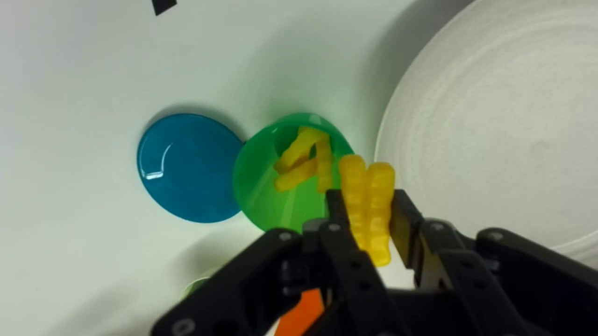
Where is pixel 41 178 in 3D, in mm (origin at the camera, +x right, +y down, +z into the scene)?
(-236, 9, 312)

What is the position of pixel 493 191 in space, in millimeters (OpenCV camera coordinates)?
(154, 18, 274)

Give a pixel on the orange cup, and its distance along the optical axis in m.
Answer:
(304, 313), 0.307 m

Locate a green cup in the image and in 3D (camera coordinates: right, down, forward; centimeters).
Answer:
(261,186), at (-2.7, 1.2, 24.1)

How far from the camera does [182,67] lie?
0.858 feet

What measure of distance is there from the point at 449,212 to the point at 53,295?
0.414m

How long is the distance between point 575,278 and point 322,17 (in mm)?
208

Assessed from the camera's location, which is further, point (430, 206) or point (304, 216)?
point (430, 206)

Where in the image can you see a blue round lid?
(189, 168)

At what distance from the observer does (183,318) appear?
85mm

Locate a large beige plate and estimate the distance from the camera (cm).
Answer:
(495, 130), 25.4 cm

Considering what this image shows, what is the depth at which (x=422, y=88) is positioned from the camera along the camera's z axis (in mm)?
236

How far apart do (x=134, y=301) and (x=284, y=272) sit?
0.323 m

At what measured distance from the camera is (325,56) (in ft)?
0.820

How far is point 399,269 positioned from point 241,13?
0.256 meters

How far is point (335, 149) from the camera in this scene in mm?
240

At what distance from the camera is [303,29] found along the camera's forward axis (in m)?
0.244

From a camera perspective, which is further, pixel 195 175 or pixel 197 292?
pixel 195 175

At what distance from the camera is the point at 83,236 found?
0.336m

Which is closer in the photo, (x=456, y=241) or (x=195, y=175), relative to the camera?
(x=456, y=241)

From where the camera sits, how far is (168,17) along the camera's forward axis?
248 mm
